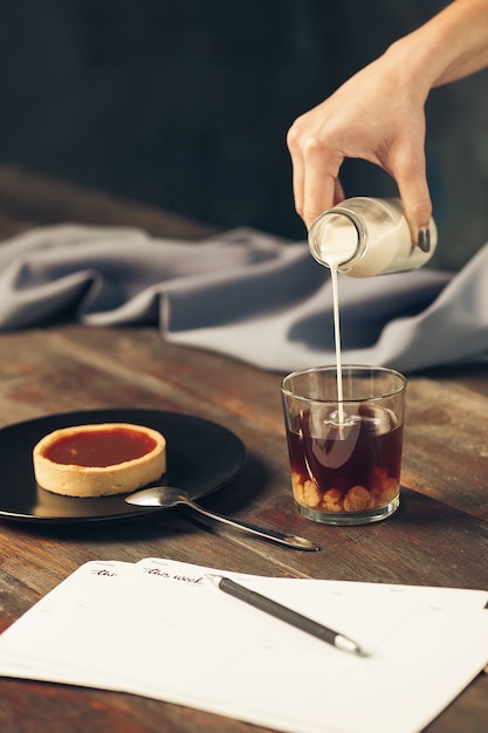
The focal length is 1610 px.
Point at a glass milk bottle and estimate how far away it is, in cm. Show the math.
Pixel: (368, 238)
Endpoints: (309, 233), (435, 244)
Span in pixels = √((435 - 309)² + (244 - 233)²) = 126 px
True span ≈ 8.8 cm
Depth = focal length · true span / span in pixels = 1610 · 8.8 / 126 = 112.4 cm
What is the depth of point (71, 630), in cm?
91.1
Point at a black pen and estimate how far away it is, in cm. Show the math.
Pixel: (284, 614)
Endpoints: (206, 575), (363, 652)
Span in pixels = √((363 - 206)² + (652 - 575)²) = 175 px
True span ≈ 9.8 cm
Depth = focal length · true span / span in pixels = 1610 · 9.8 / 175 = 90.2 cm
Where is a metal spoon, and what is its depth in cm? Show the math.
Pixel: (184, 498)
Endpoints: (125, 498), (317, 549)
Span in pixels = √((317 - 125)² + (549 - 498)²) = 199 px
True span ≈ 12.8 cm
Depth = focal length · true span / span in pixels = 1610 · 12.8 / 199 = 103.6 cm
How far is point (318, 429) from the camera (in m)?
1.024
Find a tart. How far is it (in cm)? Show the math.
Pixel: (100, 459)
Endpoints: (34, 465), (165, 453)
Span in pixels = √((165 - 34)² + (465 - 453)²) = 132 px
True span ≈ 8.9 cm
Depth = focal length · true span / span in pixels = 1610 · 8.9 / 132 = 108.6 cm
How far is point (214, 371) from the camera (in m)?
1.382
